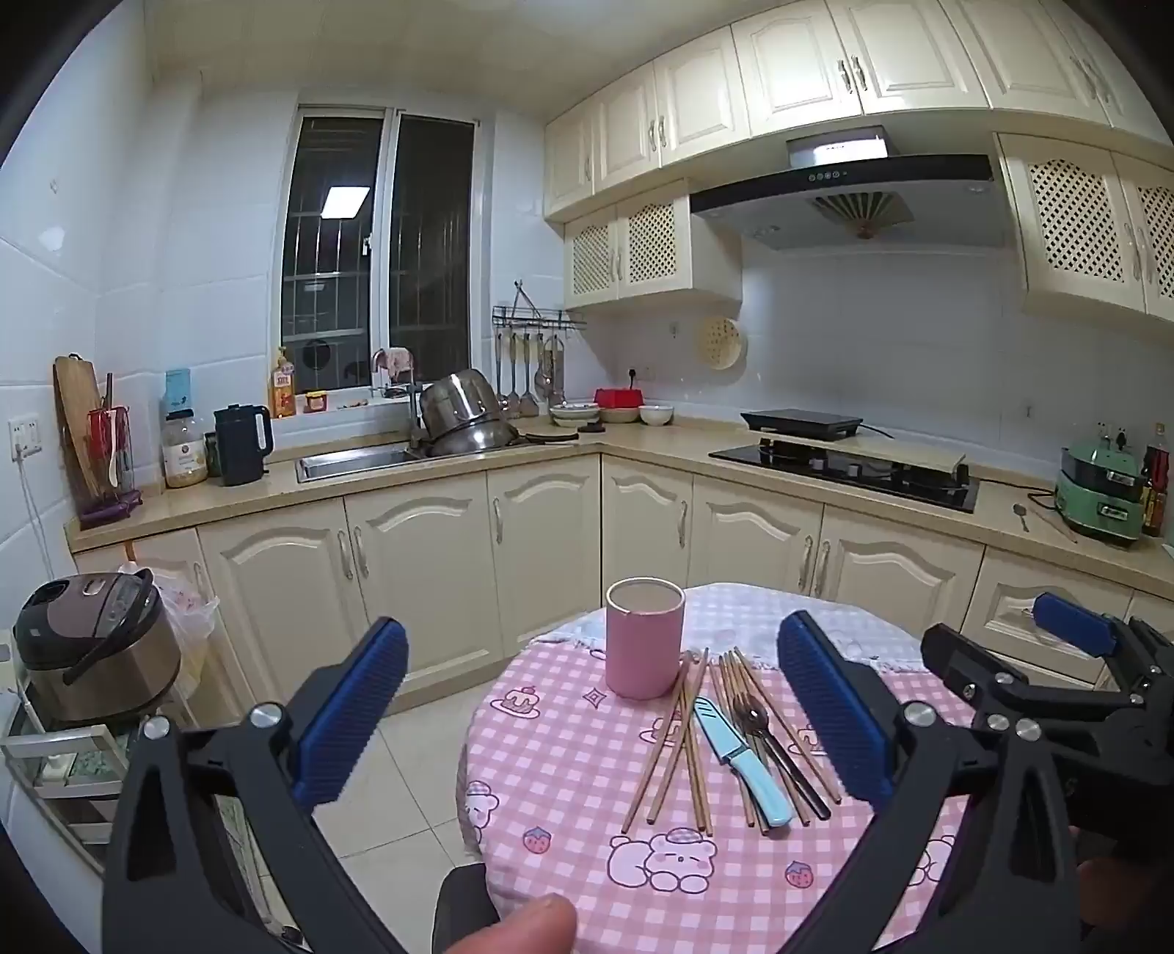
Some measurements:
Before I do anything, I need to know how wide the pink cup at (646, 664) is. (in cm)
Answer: 7.6 centimetres
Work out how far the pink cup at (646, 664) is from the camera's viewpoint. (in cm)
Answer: 43.2 centimetres
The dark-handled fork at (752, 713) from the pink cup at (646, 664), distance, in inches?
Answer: 4.8 inches
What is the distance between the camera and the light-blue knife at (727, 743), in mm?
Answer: 358 millimetres
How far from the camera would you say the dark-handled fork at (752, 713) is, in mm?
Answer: 389 millimetres
